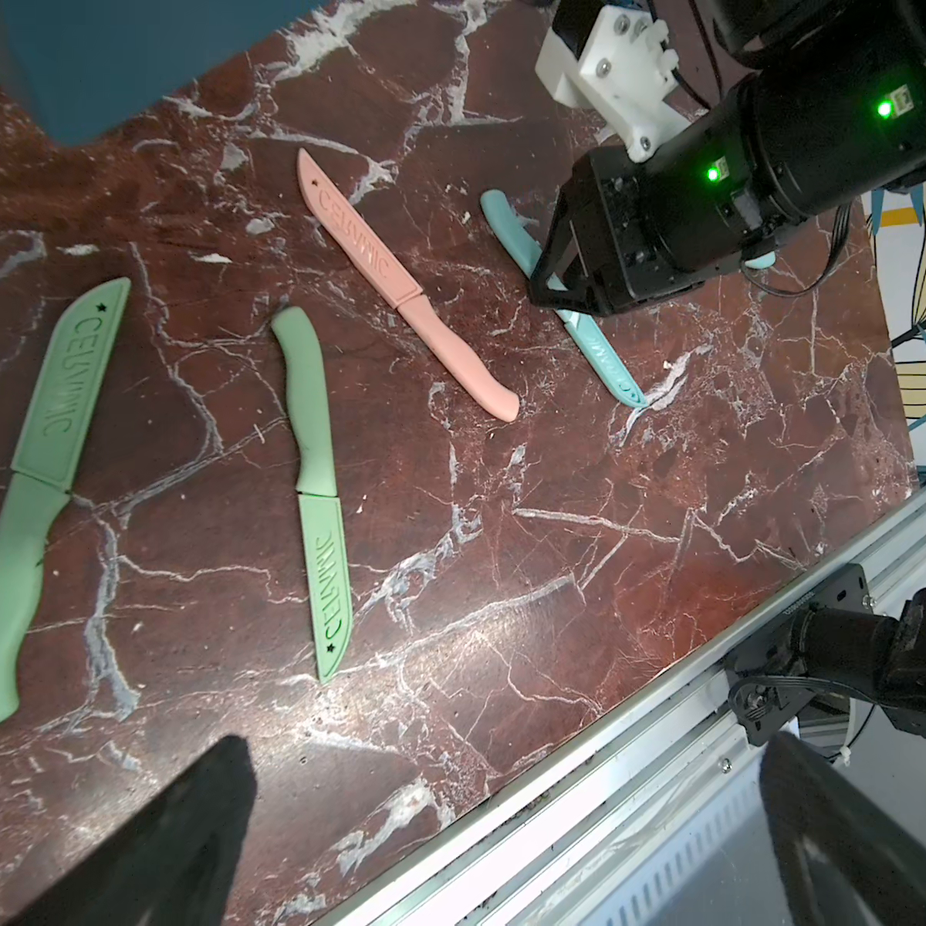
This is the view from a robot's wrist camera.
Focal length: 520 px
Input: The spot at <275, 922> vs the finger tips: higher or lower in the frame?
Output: The spot at <275, 922> is lower in the frame.
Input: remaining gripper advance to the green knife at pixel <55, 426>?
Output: Estimated 12.9 centimeters.
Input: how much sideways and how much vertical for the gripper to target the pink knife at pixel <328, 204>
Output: Go 9.1 centimeters to the left and 7.8 centimeters up.
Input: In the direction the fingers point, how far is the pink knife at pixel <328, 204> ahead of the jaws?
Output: Still 23.4 centimeters.
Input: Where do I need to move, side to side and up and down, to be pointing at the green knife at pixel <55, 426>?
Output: You'd go 18.0 centimeters to the left and 0.6 centimeters up.
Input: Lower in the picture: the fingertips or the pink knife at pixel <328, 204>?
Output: In the picture, the fingertips appear lower than the pink knife at pixel <328, 204>.
